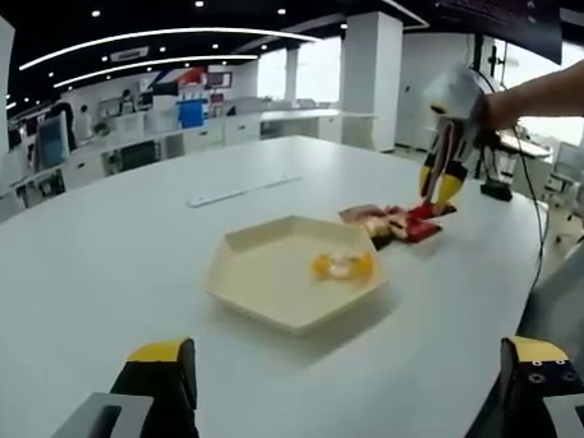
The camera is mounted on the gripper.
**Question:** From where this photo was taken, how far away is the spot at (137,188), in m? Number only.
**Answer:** 0.726

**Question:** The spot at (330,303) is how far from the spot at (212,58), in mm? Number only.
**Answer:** 7087

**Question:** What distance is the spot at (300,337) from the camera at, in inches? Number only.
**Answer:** 9.6

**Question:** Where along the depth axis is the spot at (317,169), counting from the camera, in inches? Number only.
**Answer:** 31.2

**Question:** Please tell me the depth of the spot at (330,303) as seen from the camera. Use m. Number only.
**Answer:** 0.279

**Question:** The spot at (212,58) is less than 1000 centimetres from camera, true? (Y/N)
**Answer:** Y

